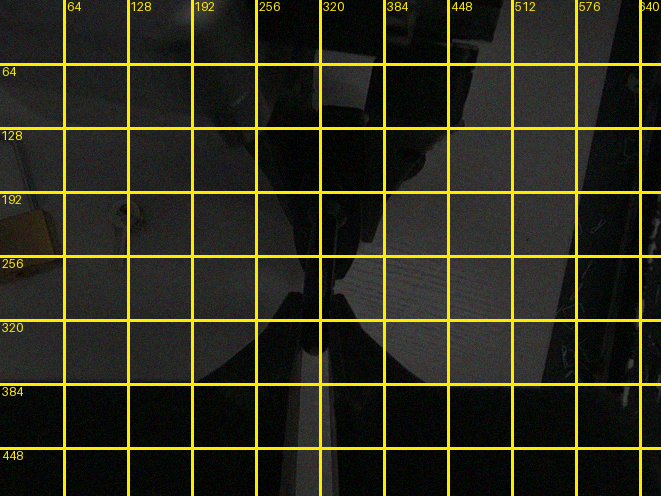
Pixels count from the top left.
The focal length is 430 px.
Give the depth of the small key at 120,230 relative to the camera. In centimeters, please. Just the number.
20.5
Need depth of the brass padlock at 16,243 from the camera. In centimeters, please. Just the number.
19.0
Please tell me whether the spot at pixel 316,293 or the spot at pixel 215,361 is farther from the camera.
spot at pixel 215,361
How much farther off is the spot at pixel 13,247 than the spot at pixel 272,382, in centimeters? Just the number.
11.4
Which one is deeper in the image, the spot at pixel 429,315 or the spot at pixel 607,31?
spot at pixel 607,31
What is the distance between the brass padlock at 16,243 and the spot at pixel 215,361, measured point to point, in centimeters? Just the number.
10.3
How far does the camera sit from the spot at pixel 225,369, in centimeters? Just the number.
8.4
